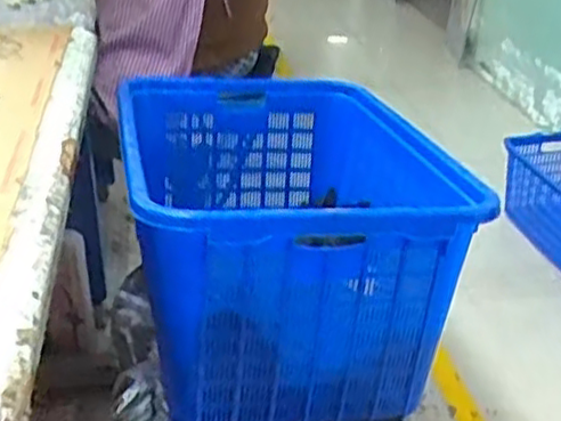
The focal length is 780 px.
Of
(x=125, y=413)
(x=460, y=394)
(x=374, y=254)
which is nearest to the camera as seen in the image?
(x=374, y=254)

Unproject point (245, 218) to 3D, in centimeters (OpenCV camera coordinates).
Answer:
(-4.4, 1.0, 99.3)

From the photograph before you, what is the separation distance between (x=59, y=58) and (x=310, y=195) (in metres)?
0.670

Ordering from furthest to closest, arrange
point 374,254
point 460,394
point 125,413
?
point 460,394 → point 125,413 → point 374,254

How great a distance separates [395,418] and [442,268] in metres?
0.275

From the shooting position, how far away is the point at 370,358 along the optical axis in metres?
1.185

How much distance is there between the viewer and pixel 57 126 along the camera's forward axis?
1105mm

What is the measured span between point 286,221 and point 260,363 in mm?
236

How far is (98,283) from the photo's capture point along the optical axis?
5.694 ft

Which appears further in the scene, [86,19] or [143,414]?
[86,19]

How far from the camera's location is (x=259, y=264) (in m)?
1.028

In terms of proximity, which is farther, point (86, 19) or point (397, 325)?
point (86, 19)

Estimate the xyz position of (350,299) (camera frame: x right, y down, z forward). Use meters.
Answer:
(0.101, 0.128, 1.122)

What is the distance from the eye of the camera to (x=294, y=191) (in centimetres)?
176.9

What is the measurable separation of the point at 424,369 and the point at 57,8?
42.28 inches

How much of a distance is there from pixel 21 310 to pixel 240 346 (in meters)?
0.432

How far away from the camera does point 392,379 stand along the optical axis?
1212 millimetres

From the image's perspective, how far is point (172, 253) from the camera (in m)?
1.016

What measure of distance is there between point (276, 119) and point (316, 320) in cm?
68.0

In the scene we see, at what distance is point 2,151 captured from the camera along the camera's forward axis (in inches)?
39.76

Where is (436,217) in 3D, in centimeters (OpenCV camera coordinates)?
(20.8, 0.9, 104.3)

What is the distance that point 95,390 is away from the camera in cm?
175.2

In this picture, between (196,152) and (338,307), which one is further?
(196,152)
